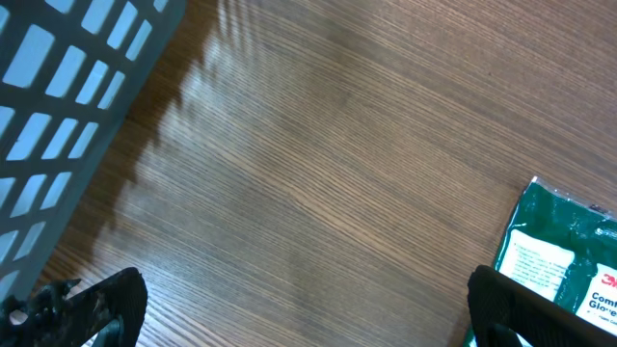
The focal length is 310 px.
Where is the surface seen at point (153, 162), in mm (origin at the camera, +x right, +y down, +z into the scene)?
(-126, -10, 251)

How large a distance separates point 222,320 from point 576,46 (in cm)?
36.8

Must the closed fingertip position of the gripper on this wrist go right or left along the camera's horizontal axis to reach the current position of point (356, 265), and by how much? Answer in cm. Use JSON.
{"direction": "right", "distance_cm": 3.9}

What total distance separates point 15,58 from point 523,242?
0.331m

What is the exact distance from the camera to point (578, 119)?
0.256 m

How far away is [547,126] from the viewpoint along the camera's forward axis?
0.840 ft

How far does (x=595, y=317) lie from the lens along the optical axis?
24.3 centimetres

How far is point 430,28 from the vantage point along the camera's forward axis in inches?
10.02

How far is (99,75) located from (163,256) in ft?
0.469

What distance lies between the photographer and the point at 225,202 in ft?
0.827

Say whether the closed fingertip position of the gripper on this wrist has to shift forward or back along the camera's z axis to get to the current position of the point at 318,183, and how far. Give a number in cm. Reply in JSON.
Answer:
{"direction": "forward", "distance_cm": 15.8}

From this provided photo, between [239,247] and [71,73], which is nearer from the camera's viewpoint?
[71,73]

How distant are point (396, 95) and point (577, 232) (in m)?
0.184

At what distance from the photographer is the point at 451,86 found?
0.255 metres

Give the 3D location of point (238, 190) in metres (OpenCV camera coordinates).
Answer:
(-0.057, 0.013, 0.252)

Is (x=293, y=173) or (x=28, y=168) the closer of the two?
(x=28, y=168)

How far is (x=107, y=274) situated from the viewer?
0.251 meters

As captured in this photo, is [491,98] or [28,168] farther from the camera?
[491,98]

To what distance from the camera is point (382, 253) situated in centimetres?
25.4

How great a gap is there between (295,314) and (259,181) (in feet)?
0.366

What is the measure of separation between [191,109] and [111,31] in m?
0.086

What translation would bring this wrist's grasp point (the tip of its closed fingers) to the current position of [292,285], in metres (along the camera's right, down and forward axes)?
(-0.013, 0.056, 0.158)

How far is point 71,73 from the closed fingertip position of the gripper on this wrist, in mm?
160

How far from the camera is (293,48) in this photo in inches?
9.96

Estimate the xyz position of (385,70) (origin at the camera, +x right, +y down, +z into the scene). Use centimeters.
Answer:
(6.1, -8.4, 25.4)
